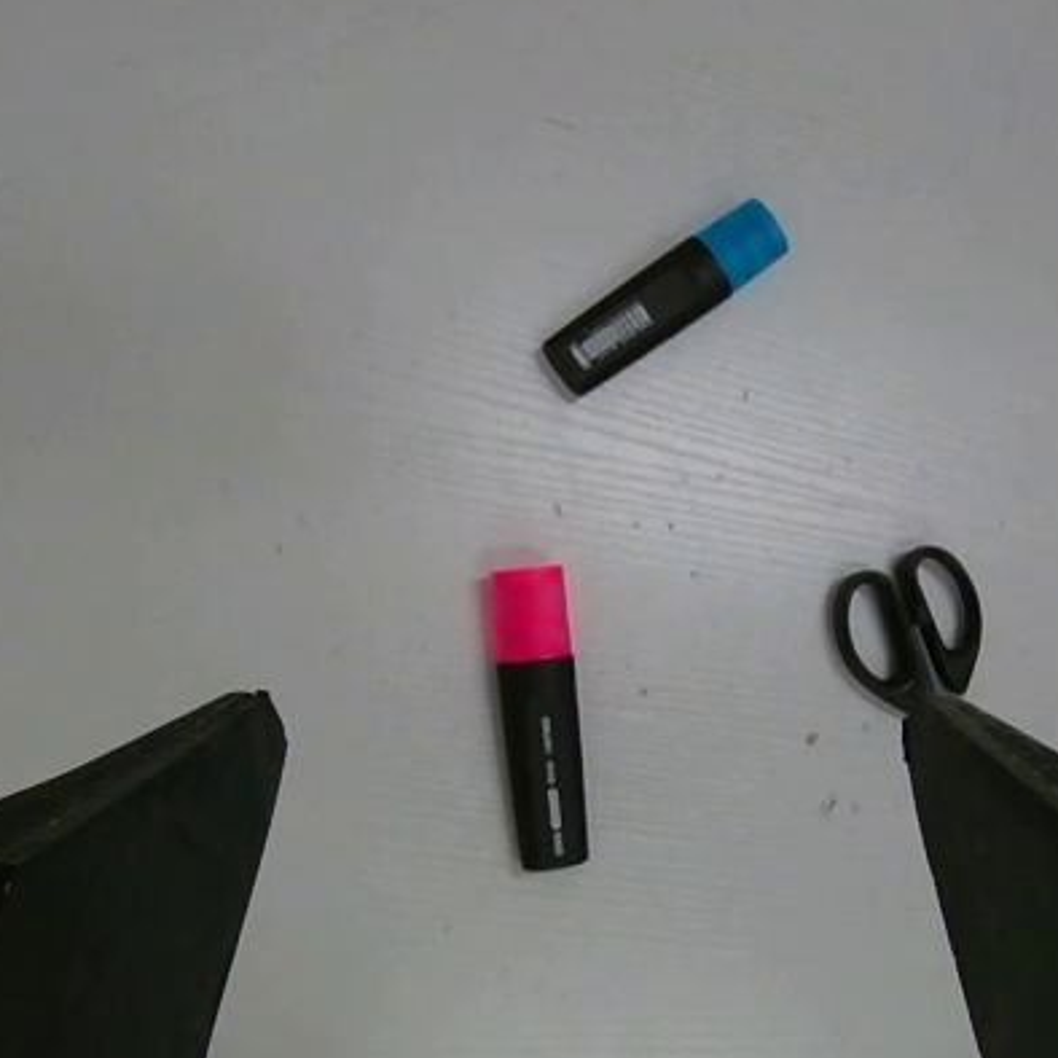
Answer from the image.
Operator: Suppose the scissors at column 927, row 664 leans over sideways onto the pink highlighter at column 527, row 597. Which side of the scissors at column 927, row 664 should be propped, left or right, camera's view? Format: JSON
Robot: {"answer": "left"}
Operator: To slide the pink highlighter at column 527, row 597 horizontally in the image until it touches the scissors at column 927, row 664, which way does the pink highlighter at column 527, row 597 move, left or right? Format: JSON
Robot: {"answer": "right"}
